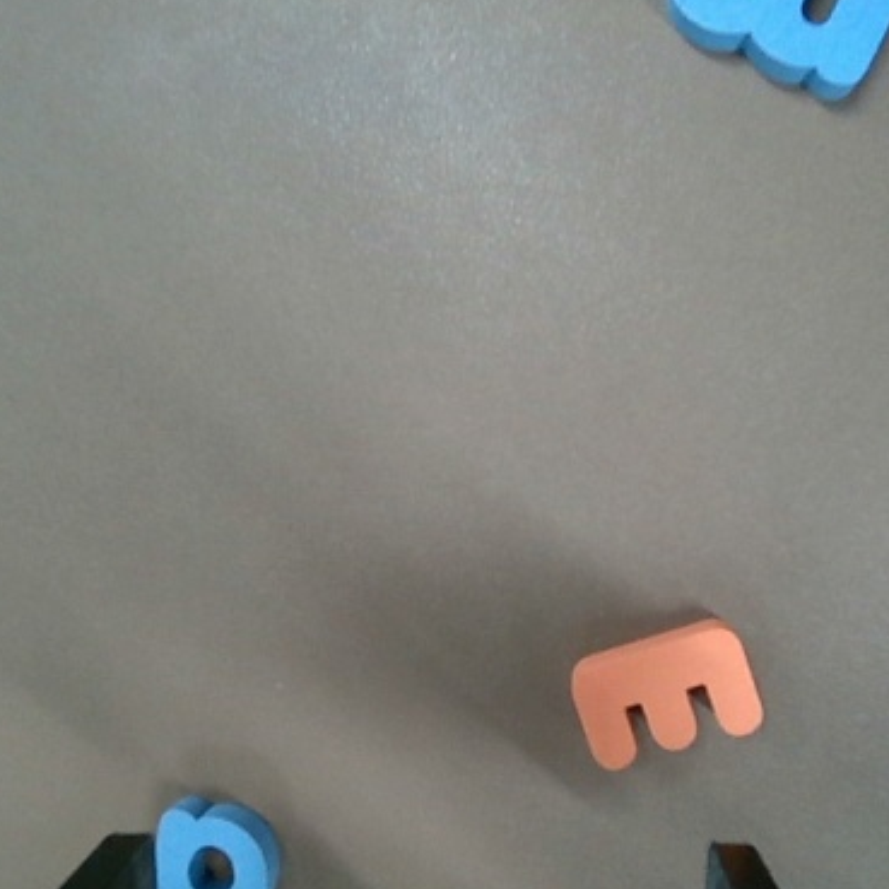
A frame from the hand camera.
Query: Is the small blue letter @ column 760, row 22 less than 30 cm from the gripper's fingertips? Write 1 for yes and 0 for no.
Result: 1
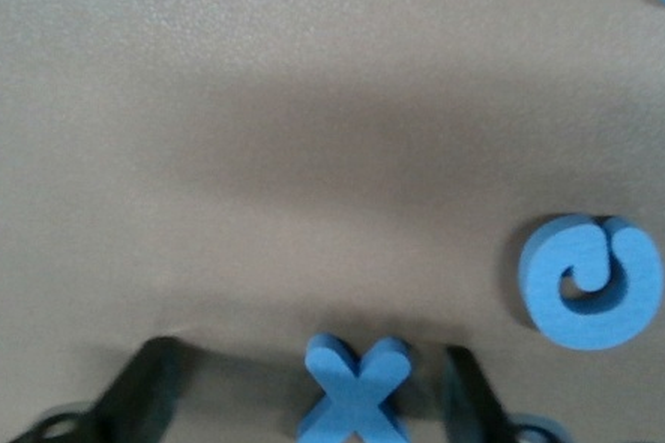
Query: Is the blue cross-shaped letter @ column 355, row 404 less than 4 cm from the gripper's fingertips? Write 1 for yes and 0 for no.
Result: 1
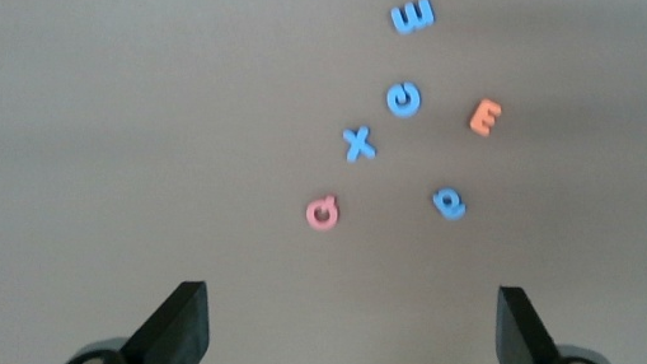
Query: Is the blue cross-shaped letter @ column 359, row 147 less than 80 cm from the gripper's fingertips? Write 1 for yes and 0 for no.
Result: 1
